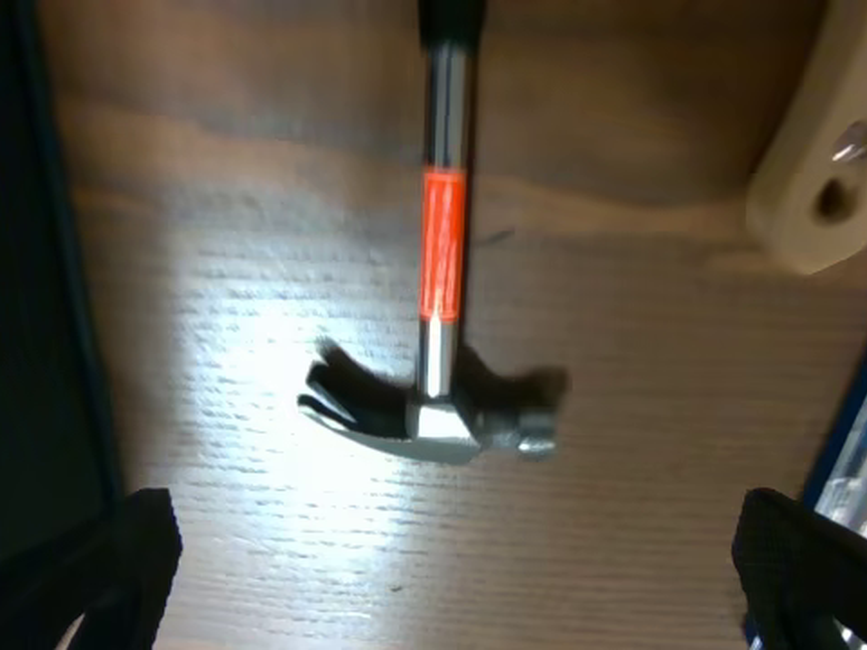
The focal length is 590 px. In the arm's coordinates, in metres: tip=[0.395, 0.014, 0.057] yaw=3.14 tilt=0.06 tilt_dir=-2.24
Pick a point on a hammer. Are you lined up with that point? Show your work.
Hammer: at (466, 412)
Spot straight below the gripper: (444, 377)
Offset right in the image ≈ 0.006 m
Offset up in the image ≈ -0.011 m
Image right, in the arm's axes = (cos(yaw), sin(yaw)) = (cos(3.14), sin(3.14)) = (-1.000, 0.002)
Image up, in the arm's axes = (-sin(yaw), cos(yaw)) = (-0.002, -1.000)
Move = offset right * image right + offset up * image up = 0.006 * (-1.000, 0.002) + (-0.011) * (-0.002, -1.000) = (-0.006, 0.011) m
New position = tip + move = (0.395, 0.014) + (-0.006, 0.011) = (0.389, 0.025) m
Length of the move = sqrt((-0.006)^2 + 0.011^2) = 0.013 m
Lined up (within 0.02 m)? 0.013 < 0.02, so yes
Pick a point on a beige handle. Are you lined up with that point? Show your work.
Beige handle: at (828, 179)
Spot straight below the gripper: (444, 377)
Offset right in the image ≈ 0.084 m
Offset up in the image ≈ 0.049 m
Image right, in the arm's axes = (cos(yaw), sin(yaw)) = (cos(3.14), sin(3.14)) = (-1.000, 0.002)
Image up, in the arm's axes = (-sin(yaw), cos(yaw)) = (-0.002, -1.000)
Move = offset right * image right + offset up * image up = 0.084 * (-1.000, 0.002) + 0.049 * (-0.002, -1.000) = (-0.084, -0.049) m
New position = tip + move = (0.395, 0.014) + (-0.084, -0.049) = (0.311, -0.035) m
Length of the move = sqrt((-0.084)^2 + (-0.049)^2) = 0.097 m
Lined up (within 0.02 m)? 0.097 >= 0.02, so no
